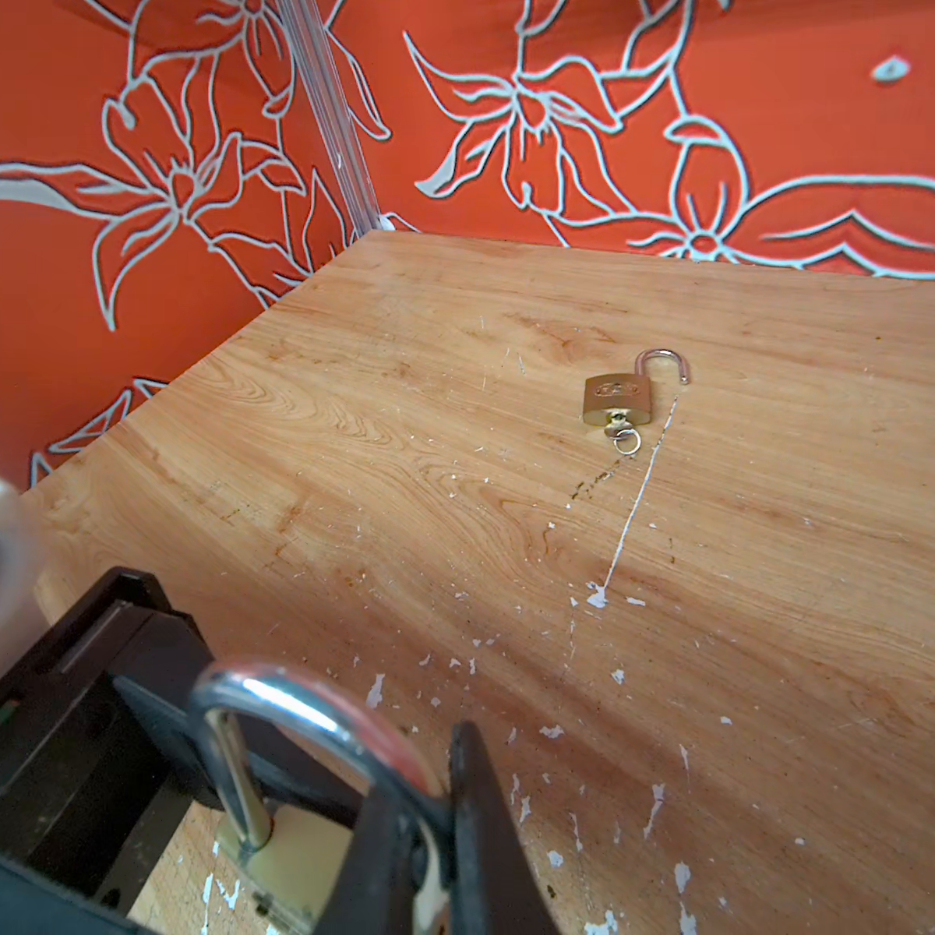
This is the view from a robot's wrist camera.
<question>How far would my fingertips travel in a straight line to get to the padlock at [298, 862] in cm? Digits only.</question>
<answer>4.8</answer>
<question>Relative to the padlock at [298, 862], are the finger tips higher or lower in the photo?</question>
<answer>higher</answer>
